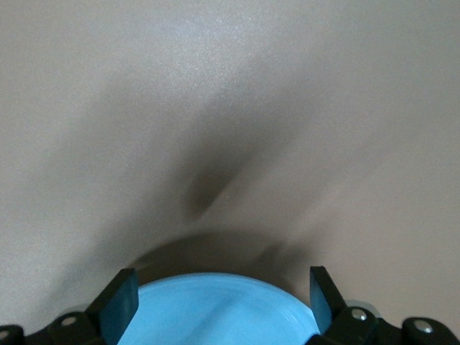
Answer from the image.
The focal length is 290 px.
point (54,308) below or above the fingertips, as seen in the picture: Below.
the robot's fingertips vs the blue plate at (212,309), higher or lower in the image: Higher.
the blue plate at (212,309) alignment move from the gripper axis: Left by 1.0 centimetres, down by 4.2 centimetres.
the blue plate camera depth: 19.8 centimetres.
